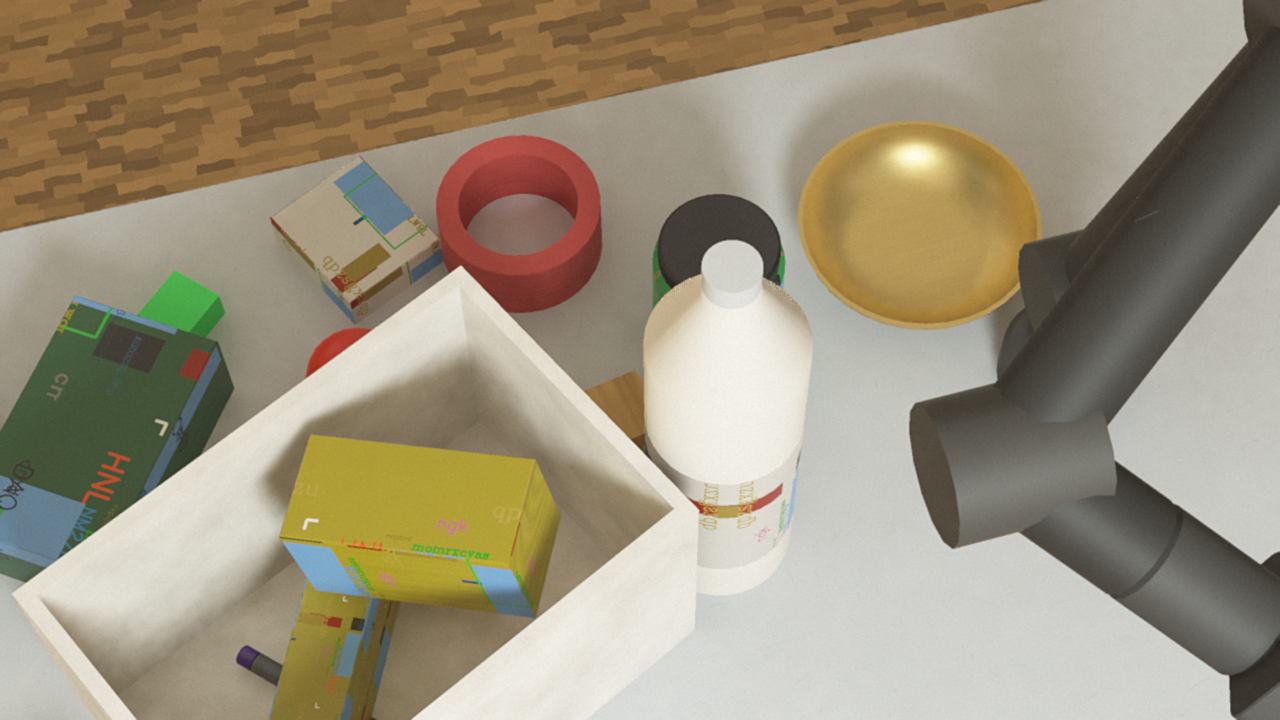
If I'm looking through this camera, how far away is pixel (498, 707)? Roughly is fine.
Answer: approx. 4 ft
From where this photo was taken, how far away is the block at pixel (184, 305)? Roughly is fine.
Answer: approx. 5 ft
The bowl at pixel (917, 224) vs the bottle at pixel (729, 411): is the first one nearer the camera? Answer yes or no.
Answer: no
Guess how far the box at pixel (101, 428) is from the lens. Roughly is fine.
Answer: approx. 4 ft
